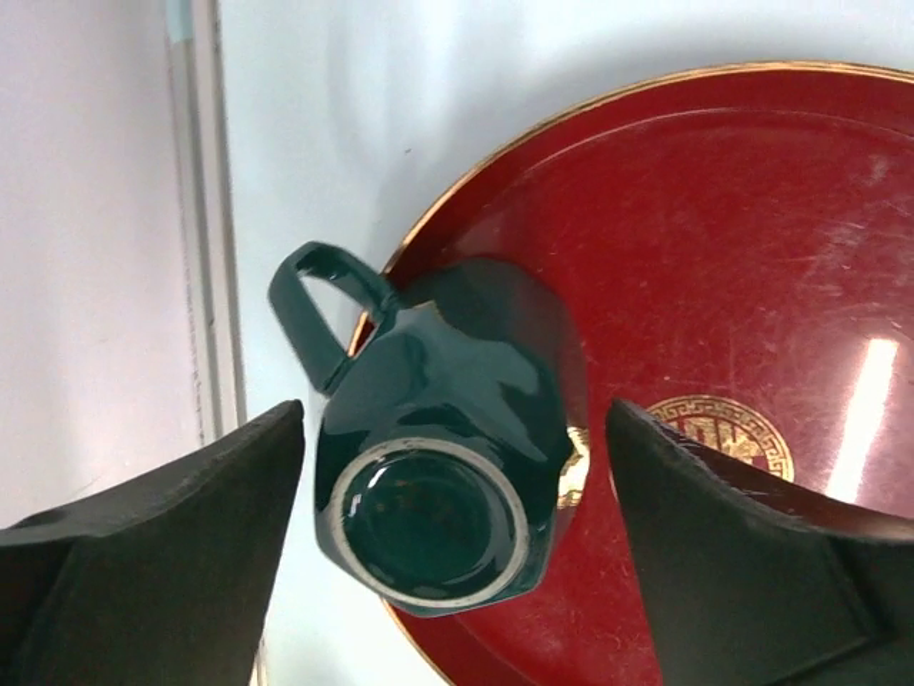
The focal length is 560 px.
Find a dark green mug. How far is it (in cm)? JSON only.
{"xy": [452, 468], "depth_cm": 12.4}
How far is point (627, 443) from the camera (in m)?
0.131
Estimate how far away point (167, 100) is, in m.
0.289
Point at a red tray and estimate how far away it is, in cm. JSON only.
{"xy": [716, 217], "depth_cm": 20.1}
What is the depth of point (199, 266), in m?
0.304
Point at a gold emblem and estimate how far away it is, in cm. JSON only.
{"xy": [724, 425], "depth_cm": 22.1}
